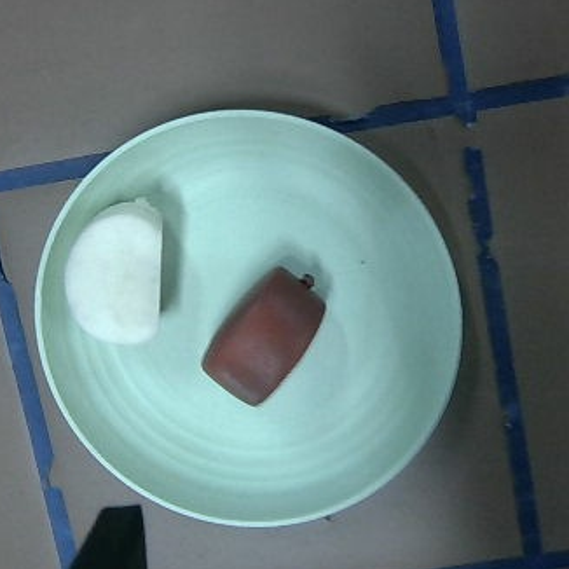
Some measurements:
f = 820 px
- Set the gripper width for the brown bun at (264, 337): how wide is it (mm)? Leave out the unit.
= 35
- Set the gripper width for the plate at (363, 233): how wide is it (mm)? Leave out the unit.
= 189
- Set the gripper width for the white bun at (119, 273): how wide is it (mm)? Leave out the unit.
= 43
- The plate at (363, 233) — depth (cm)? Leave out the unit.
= 36.8
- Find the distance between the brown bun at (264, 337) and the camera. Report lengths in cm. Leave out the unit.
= 35.4
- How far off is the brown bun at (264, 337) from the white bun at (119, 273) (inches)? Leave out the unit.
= 2.8
